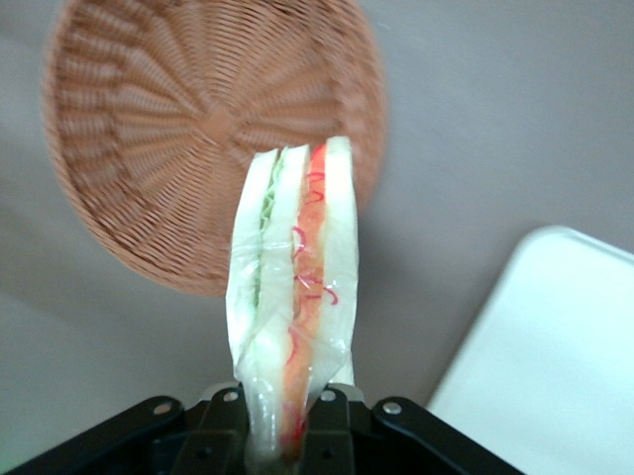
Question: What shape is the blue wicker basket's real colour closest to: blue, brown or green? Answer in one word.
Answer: Brown

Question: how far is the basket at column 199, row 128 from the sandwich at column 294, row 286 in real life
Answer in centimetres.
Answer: Roughly 26.1 cm

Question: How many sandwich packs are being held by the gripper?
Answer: Just one

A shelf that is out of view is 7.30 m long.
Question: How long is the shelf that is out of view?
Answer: The shelf is 7.30 m long.

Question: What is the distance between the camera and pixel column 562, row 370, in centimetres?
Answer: Roughly 35.5 cm

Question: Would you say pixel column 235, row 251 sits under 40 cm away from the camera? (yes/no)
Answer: Yes

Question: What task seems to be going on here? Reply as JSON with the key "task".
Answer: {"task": "moving a wrapped sandwich with a gripper"}

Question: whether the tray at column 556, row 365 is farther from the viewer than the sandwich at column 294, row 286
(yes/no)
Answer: Yes

